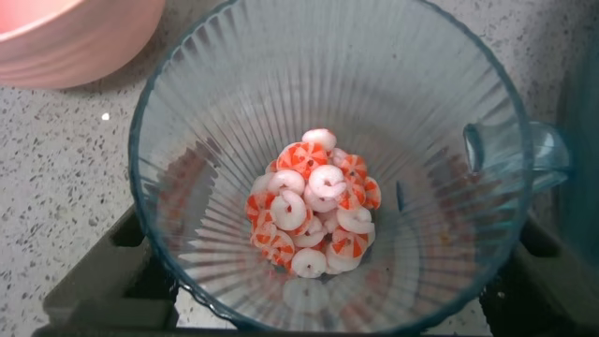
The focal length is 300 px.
As the crow flies, the spot at [464, 244] to the cup near [327, 103] is 7.6cm.
From the lens, the cup near [327, 103] is about 13.1cm away.
Between the spot at [445, 224] and the spot at [125, 308], the lens is nearest to the spot at [125, 308].
Relative to the camera, the spot at [581, 311] sits at a depth of 6.4cm.
Measured point to point, the spot at [445, 224] and the spot at [125, 308] are 9.6cm apart.
Along the camera's viewing axis, the spot at [572, 23] is 20.6cm out.
